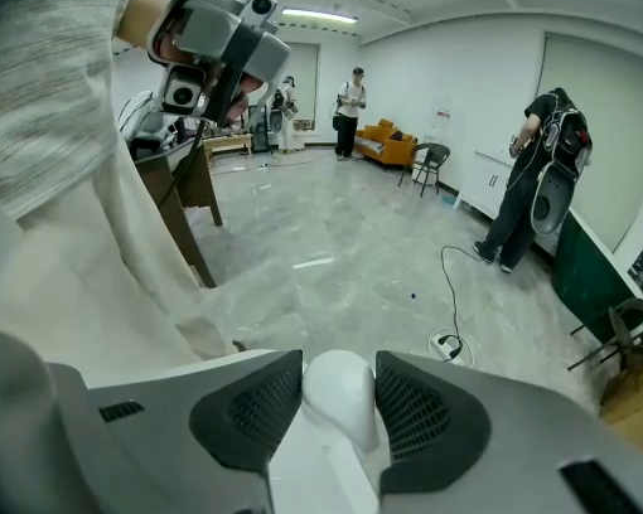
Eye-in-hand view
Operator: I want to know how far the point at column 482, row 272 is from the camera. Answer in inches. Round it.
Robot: Approx. 47 in
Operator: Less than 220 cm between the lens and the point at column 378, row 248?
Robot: Yes
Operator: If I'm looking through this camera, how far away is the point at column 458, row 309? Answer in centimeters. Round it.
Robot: Approx. 96 cm
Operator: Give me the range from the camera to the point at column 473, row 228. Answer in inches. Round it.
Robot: Approx. 66 in
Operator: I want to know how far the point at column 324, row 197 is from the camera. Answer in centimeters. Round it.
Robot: Approx. 203 cm
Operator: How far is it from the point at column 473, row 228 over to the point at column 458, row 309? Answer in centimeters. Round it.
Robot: Approx. 125 cm
